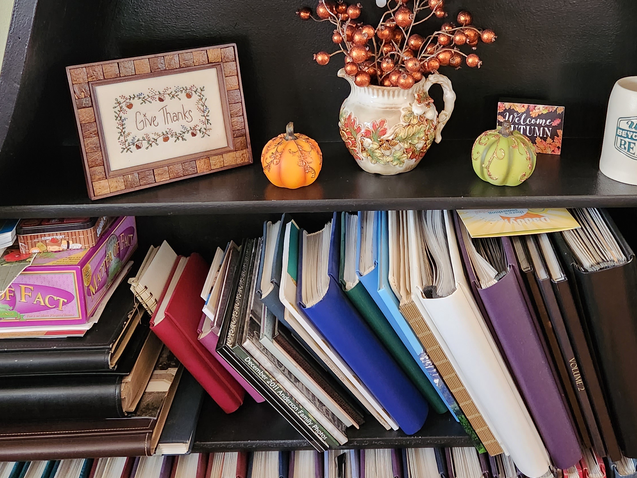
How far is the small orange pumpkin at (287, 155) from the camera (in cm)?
109.4
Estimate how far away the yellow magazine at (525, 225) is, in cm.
111.4
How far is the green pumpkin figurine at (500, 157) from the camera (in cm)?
109.1
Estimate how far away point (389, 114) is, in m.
1.11
